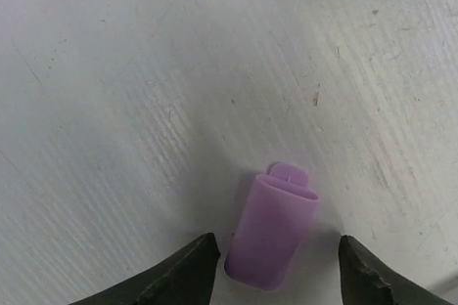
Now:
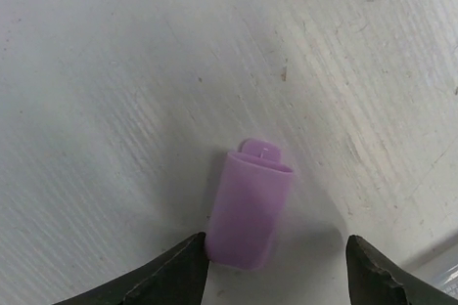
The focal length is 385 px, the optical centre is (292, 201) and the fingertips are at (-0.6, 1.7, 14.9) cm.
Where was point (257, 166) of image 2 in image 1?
[284, 192]
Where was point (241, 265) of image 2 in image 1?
[261, 286]
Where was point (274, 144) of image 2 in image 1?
[302, 168]
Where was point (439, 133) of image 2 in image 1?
out of view
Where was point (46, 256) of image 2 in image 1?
[76, 264]
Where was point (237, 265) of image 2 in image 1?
[258, 285]
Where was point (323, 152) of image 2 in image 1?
[350, 176]
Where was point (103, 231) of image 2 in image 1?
[131, 243]
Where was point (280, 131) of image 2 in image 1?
[309, 154]
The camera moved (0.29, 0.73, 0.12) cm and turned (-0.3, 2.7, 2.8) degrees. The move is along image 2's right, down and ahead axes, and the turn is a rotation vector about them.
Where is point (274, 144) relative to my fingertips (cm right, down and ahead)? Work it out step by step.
Same point in image 1: (302, 168)
Lens distortion: small
Without the rotation = (302, 168) rotated by (0.3, -2.7, -2.8) degrees = (282, 166)
Parallax in y = 166 - 144 = 22 px
Pixels from centre = 166 - 201 = -35 px
Depth = (focal length · move down - pixels from centre · move ahead) / parallax = (385 · 0.73 - (-35) · 0.12) / 22 = (281.05 - (-4.2)) / 22 = 285.25 / 22 = 13.0 cm
Right of the camera = (x - centre x) · depth / focal length = (274 - 292) · 13.0 / 385 = -0.6 cm
Down from the camera = (y - centre y) · depth / focal length = (144 - 201) · 13.0 / 385 = -1.9 cm
Offset = (right, down, depth) - fingertips = (-0.6, -1.9, 13.0) - (-0.6, 1.7, 14.9) = (0.0, -3.6, -1.9) cm
If I closed now, would that point be between the fingertips? no
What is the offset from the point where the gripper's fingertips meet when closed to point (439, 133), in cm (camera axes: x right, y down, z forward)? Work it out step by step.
Same point in image 1: out of view, so can't triangulate
Depth ≈ 14.5 cm
Right of the camera = (x - centre x) · depth / focal length = (439 - 292) · 14.5 / 385 = 5.5 cm
Down from the camera = (y - centre y) · depth / focal length = (133 - 201) · 14.5 / 385 = -2.6 cm
Offset = (right, down, depth) - fingertips = (5.5, -2.6, 14.5) - (-0.6, 1.7, 14.9) = (6.1, -4.3, -0.4) cm
If I closed now, would that point be between the fingertips? no
